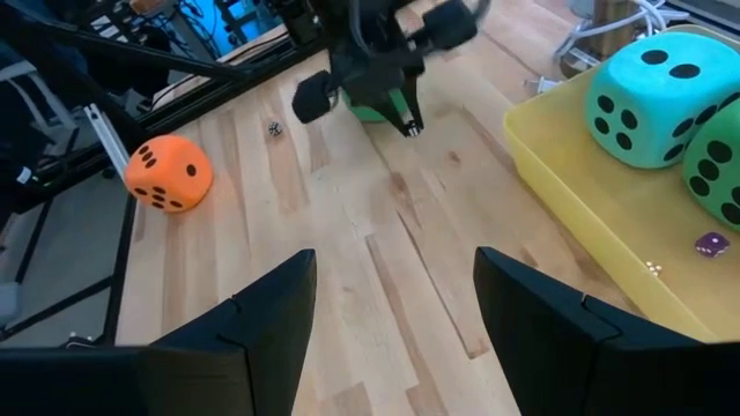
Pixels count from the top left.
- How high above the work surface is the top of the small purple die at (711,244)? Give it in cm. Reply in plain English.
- Its top is 1.5 centimeters up.
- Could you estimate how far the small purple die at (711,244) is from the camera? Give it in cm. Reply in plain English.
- Depth: 27.3 centimeters.
